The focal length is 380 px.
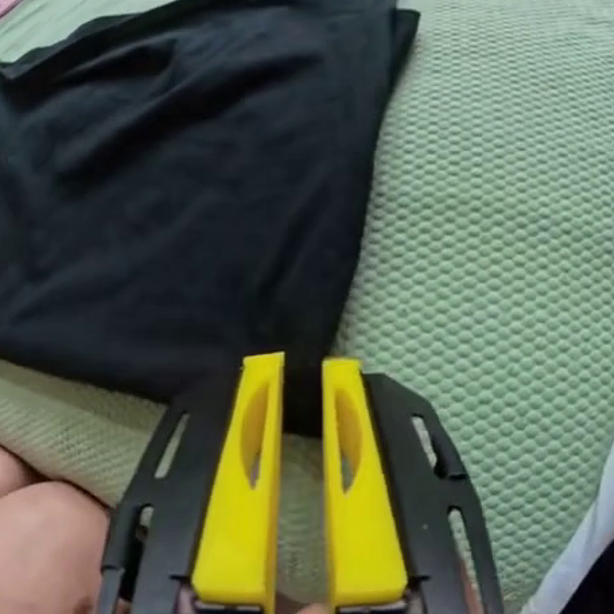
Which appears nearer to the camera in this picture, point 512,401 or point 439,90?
point 512,401

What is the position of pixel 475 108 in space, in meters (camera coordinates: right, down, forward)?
(0.108, -0.134, 0.218)

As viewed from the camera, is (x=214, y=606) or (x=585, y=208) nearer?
(x=214, y=606)

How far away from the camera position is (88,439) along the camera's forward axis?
0.712 ft

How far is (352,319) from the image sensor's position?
202mm

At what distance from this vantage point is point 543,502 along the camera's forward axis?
0.15 m

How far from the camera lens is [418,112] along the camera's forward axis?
227mm

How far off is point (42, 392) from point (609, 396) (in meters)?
0.37

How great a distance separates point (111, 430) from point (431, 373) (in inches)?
7.83

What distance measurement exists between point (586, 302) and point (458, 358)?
0.08 metres

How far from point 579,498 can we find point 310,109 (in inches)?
11.05

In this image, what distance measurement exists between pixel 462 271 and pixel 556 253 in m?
0.06

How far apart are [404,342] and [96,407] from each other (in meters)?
0.20

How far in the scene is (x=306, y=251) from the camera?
206mm

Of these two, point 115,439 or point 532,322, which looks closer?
point 532,322

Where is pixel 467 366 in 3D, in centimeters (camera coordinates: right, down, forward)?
(8.2, 2.8, 17.8)

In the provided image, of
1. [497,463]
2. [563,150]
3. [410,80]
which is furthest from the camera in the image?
[410,80]

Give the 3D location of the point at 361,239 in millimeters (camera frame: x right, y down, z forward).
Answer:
(30, -38, 207)

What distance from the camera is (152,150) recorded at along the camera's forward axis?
25.9 cm

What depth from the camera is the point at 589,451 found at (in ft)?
0.50

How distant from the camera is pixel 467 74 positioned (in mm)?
227

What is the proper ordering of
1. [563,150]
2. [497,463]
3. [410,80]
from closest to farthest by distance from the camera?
[497,463] → [563,150] → [410,80]

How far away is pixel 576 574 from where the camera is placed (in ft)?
0.43
